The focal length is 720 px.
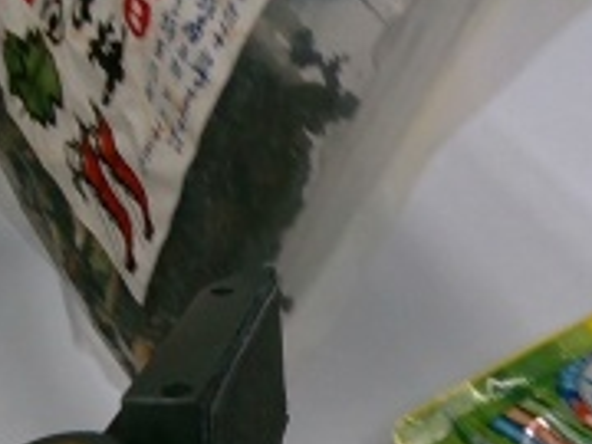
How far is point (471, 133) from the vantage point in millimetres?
403

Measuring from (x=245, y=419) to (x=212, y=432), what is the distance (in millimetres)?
10

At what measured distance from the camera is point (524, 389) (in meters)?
0.257

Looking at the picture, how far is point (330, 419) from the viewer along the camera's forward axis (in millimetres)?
284

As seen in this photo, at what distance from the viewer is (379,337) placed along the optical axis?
31.0 centimetres

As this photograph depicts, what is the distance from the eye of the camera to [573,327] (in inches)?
11.06

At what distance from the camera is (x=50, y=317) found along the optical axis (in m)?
0.348

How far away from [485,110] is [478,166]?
5.2 cm

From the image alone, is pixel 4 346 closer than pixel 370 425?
No

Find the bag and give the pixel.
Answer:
(156, 83)

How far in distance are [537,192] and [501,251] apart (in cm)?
4.8

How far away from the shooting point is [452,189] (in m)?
0.371

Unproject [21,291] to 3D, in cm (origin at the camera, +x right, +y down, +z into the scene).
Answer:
(-12.9, 3.4, 36.3)

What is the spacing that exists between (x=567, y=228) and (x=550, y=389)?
113 mm

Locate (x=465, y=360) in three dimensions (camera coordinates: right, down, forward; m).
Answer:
(0.072, 0.059, 0.295)

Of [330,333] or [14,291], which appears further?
[14,291]

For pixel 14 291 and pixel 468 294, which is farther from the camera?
pixel 14 291

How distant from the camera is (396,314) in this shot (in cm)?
31.7
